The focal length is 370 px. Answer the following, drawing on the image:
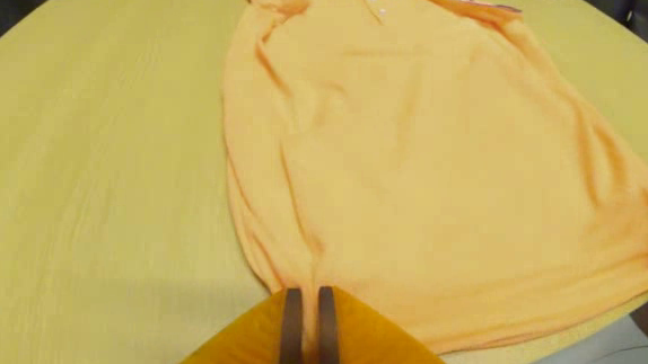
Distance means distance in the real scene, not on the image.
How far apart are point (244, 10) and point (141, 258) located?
1.212ft

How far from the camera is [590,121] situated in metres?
0.26

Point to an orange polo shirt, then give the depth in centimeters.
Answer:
(420, 159), 23.6 centimeters

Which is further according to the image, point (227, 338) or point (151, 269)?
point (151, 269)

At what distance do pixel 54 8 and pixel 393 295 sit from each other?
0.69 meters

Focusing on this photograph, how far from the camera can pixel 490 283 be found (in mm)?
176

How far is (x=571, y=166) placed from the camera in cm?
23.5

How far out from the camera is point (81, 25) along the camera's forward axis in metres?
0.38

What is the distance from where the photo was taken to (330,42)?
1.101 ft

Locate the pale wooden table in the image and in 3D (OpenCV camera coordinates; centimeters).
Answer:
(59, 170), at (-18.8, -0.2, 20.8)

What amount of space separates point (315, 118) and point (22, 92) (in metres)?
0.31

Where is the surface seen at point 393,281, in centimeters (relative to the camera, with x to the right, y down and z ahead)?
(3.5, 5.8, 17.7)

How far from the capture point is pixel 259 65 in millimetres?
299

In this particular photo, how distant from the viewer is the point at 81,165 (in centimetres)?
21.4

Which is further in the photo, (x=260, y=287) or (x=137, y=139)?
(x=137, y=139)

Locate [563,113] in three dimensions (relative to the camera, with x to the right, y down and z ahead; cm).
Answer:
(22.1, -6.2, 27.3)

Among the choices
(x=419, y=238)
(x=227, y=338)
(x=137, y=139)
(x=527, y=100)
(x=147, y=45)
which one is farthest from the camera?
(x=147, y=45)

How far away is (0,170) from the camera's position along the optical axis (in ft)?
0.65

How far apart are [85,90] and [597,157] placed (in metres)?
0.45
